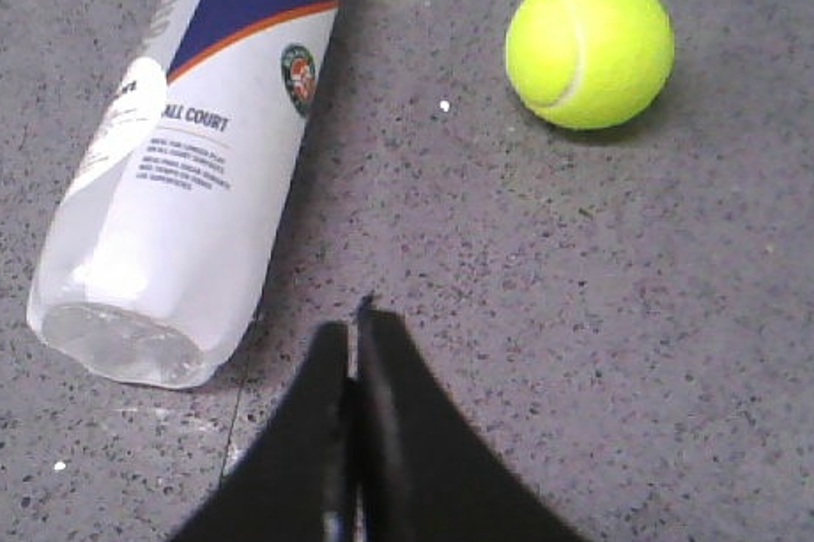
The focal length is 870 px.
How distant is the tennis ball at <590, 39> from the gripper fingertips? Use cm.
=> Straight-line range from the fingertips to the tennis ball at <590, 39>: 24.9cm.
